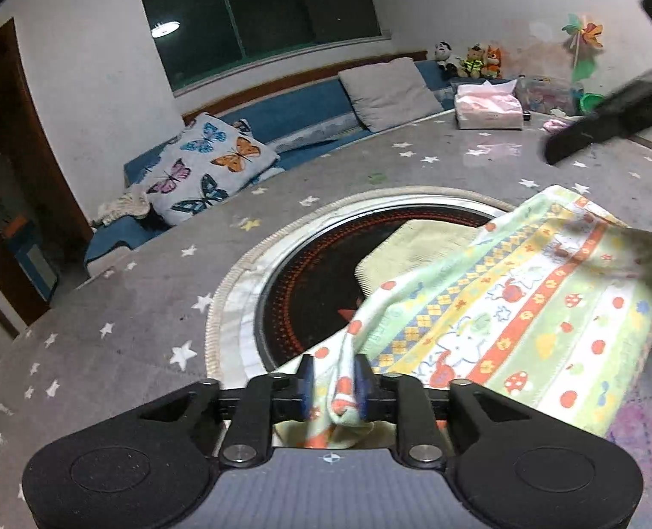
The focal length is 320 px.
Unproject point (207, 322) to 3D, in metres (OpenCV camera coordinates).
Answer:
(-0.097, 0.047, 0.244)

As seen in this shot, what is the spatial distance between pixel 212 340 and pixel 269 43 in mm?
2736

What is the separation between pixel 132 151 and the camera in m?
1.493

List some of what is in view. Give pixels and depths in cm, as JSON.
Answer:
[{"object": "patterned garment", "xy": [515, 327], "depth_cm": 14.6}, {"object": "grey star-print table cover", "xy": [130, 310], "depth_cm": 29.4}]

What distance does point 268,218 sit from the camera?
14.46 inches

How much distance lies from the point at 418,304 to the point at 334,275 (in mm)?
92

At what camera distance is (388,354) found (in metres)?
0.160

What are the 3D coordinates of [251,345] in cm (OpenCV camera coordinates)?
(-5.3, 5.7, 21.7)

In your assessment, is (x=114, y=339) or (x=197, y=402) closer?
(x=197, y=402)

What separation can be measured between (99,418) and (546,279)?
1.116 ft

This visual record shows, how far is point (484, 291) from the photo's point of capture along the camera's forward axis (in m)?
0.171

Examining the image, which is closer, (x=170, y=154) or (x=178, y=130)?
(x=170, y=154)

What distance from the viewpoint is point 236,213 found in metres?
0.408

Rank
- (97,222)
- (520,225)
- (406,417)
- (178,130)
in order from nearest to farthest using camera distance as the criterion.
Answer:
(406,417) → (520,225) → (97,222) → (178,130)

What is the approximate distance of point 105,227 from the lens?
105.1cm

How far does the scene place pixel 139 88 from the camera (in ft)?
4.475

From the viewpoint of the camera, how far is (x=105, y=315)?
0.302 m

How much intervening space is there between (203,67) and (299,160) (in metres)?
1.384
